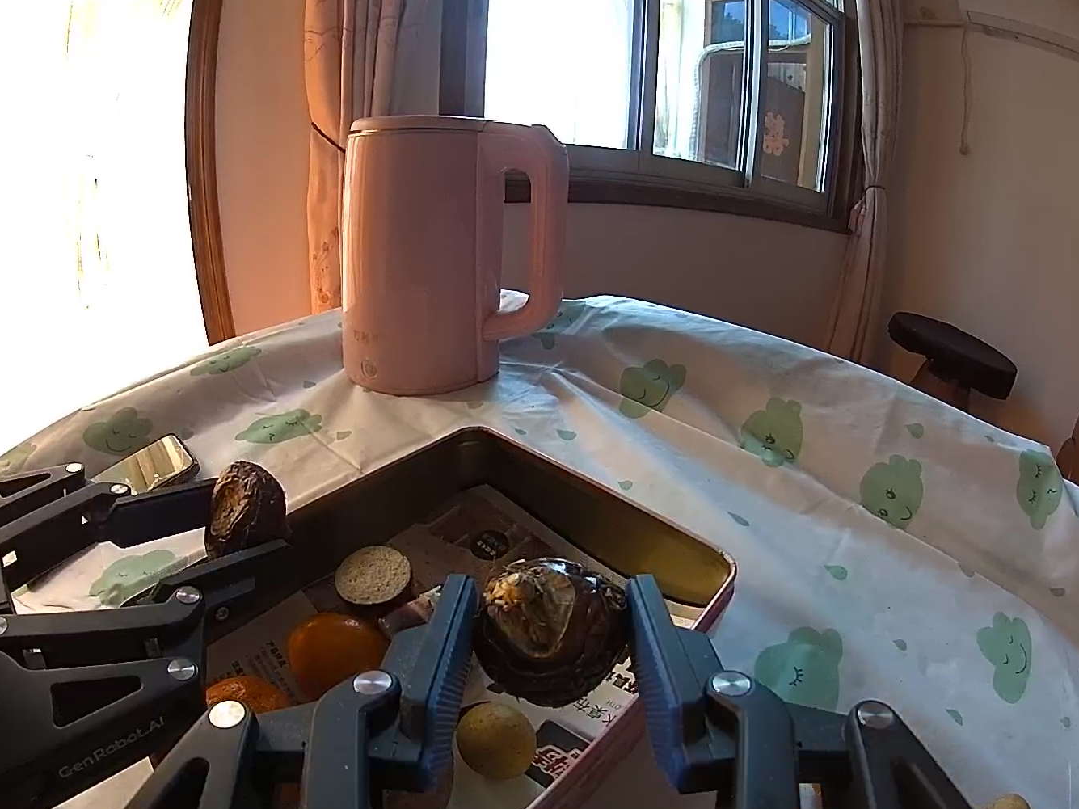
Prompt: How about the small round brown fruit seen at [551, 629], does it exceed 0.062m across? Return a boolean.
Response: false

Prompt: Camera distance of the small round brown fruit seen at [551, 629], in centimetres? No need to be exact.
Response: I'd say 10cm.

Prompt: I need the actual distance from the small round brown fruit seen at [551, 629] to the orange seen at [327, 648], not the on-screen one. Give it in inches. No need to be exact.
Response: roughly 4in

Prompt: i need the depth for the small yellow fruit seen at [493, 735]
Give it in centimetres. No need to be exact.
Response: The depth is 14cm.

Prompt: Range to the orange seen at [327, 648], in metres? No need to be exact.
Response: It's about 0.15m away.

